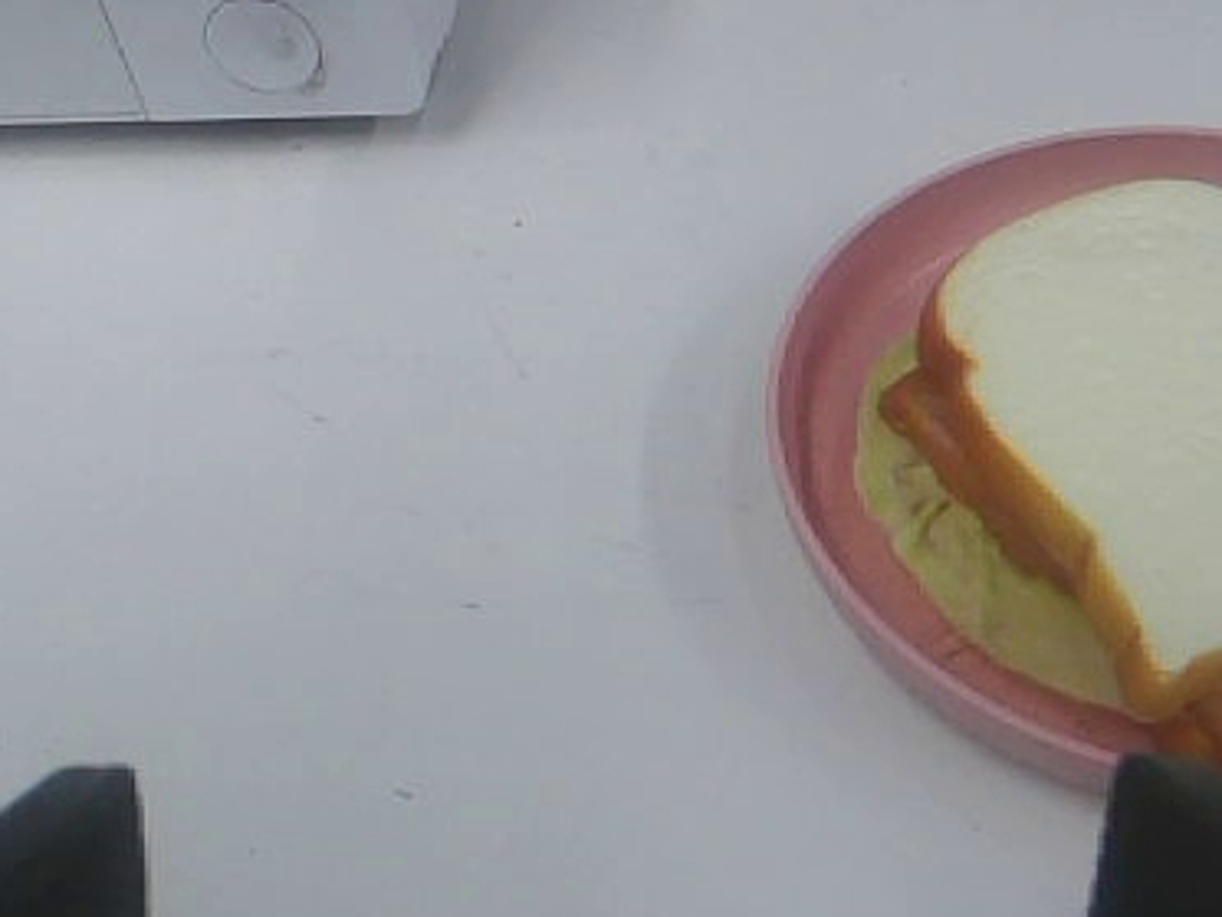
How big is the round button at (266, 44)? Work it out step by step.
Physical size ≈ 3.4 cm
Opposite edges: (208, 44), (316, 44)
Size in pixels = 316 - 208 = 108 px
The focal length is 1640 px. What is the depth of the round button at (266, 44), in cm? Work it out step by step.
Depth = focal length · physical size / size in pixels = 1640 · 3.4 / 108 = 51.6 cm
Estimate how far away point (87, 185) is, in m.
0.55
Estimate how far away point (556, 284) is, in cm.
49.9
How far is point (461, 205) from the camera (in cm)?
52.5
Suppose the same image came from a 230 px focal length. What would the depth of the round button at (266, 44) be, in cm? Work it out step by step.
Depth = focal length · physical size / size in pixels = 230 · 3.4 / 108 = 7.2 cm
